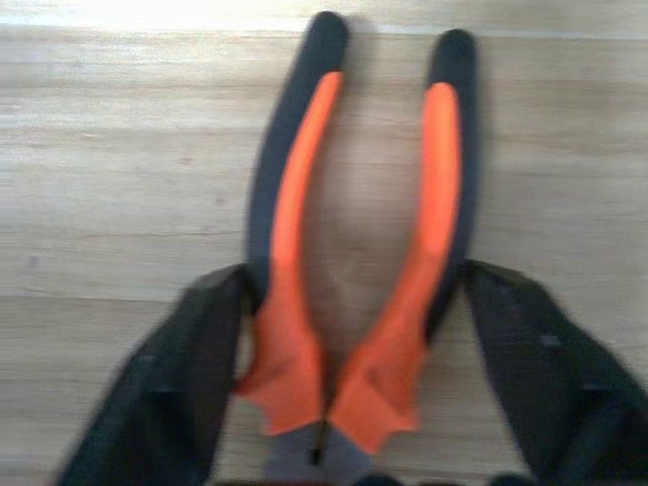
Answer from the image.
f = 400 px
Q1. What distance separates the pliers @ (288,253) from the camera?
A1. It's 3.8 in away.

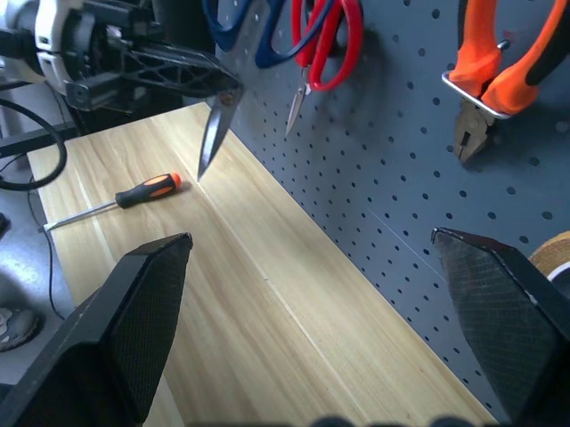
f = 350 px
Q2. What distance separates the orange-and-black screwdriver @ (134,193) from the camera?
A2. It's 18.1 in away.

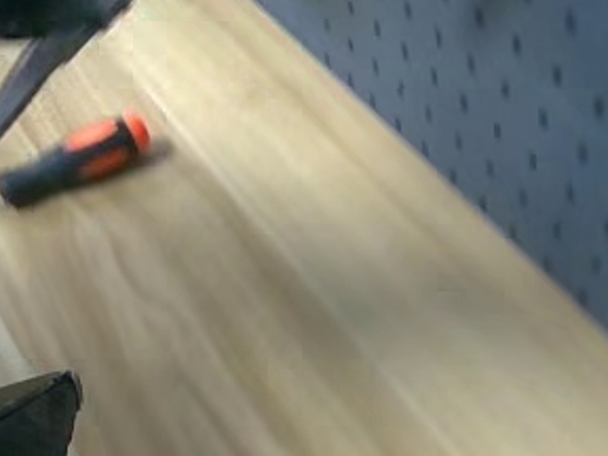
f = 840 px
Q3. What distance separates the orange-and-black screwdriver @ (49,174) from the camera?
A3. It's 18.0 in away.

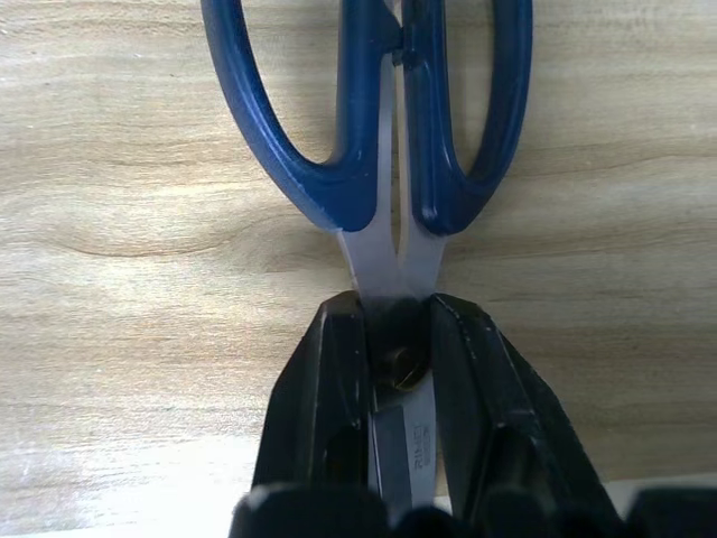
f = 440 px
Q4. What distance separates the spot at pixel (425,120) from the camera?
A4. It's 3.7 in away.

